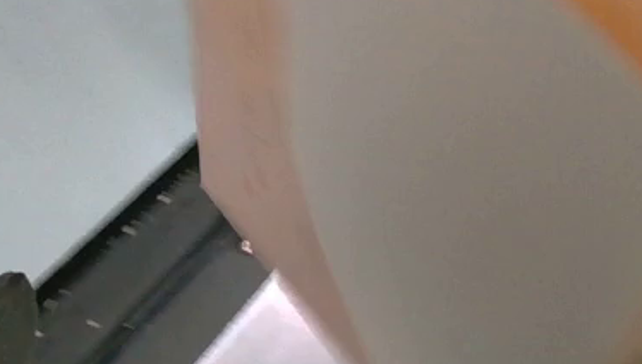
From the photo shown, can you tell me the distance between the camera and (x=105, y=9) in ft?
1.396

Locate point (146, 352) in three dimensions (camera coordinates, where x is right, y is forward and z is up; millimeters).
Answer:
(-115, 476, -113)

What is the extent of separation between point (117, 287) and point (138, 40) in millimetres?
154

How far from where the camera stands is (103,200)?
442 millimetres

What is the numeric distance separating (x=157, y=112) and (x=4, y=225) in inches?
4.75

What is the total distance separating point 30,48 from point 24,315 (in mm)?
291

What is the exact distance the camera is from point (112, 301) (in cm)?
45.2

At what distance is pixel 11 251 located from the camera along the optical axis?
1.309 feet

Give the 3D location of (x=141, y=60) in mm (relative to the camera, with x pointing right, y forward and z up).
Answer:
(-112, 450, 75)

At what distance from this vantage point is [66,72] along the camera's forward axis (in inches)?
16.18

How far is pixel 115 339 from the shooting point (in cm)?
45.7

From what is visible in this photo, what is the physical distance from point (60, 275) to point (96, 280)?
0.080ft

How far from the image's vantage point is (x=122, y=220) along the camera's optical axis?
45.5 centimetres

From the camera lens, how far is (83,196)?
0.431 meters

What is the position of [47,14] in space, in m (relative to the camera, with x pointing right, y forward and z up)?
(-0.152, 0.398, 0.092)

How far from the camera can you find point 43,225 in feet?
1.355
